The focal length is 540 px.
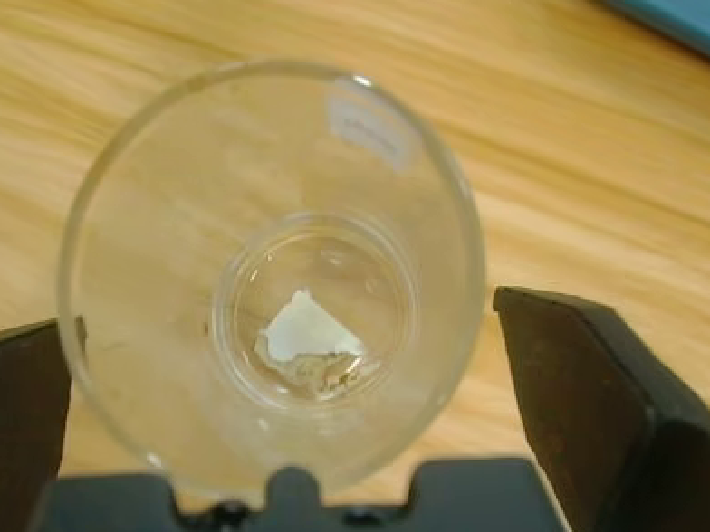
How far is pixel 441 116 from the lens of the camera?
0.580 ft

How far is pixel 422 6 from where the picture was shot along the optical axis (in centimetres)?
18.3

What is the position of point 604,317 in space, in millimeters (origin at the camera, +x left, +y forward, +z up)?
(-41, 95, -9)

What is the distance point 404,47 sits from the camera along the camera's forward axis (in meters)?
0.181

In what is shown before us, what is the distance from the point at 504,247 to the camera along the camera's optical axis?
169 millimetres

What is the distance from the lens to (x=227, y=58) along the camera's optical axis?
0.608 feet

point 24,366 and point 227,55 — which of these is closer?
point 24,366

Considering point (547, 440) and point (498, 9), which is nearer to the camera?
point (547, 440)

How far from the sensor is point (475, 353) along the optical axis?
0.541 ft

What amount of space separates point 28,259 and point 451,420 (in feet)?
0.504

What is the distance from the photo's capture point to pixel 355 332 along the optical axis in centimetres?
16.6

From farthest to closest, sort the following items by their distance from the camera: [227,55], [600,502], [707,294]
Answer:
[227,55] > [707,294] > [600,502]

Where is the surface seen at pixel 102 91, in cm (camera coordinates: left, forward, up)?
(8.7, 18.7, 6.0)

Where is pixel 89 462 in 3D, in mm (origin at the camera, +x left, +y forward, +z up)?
(91, 168, -67)

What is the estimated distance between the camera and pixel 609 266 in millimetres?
166

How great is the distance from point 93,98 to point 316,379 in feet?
0.405

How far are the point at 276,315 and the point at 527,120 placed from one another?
94mm

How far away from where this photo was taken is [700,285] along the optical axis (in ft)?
0.536

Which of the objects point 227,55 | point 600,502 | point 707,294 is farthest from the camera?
point 227,55

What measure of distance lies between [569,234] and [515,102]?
0.042m

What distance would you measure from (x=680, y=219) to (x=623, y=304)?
0.028 m

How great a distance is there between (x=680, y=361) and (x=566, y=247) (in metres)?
0.045

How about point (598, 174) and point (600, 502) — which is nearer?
point (600, 502)
